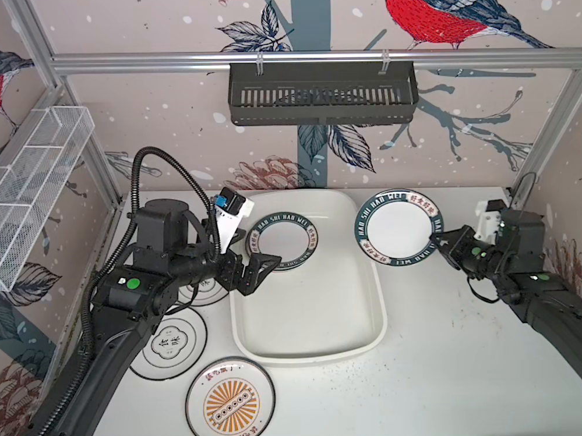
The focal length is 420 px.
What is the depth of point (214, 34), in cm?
92.3
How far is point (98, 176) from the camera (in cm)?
119.5
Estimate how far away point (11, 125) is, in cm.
85.9
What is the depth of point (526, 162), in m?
1.195
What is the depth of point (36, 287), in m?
0.925
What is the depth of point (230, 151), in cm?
117.2
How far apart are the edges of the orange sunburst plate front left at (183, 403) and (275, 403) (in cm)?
18.5
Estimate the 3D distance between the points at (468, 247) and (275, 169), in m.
0.629
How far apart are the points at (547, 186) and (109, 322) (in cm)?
116.4
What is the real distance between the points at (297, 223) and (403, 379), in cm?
46.3
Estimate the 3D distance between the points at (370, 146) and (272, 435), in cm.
76.3
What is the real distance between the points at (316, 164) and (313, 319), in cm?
46.1
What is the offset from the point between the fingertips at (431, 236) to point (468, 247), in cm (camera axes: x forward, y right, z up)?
-10.5, 3.3, -1.7
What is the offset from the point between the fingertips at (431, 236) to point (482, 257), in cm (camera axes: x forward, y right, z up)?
-13.3, 4.5, -3.3
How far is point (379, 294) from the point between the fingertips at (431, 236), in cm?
16.7
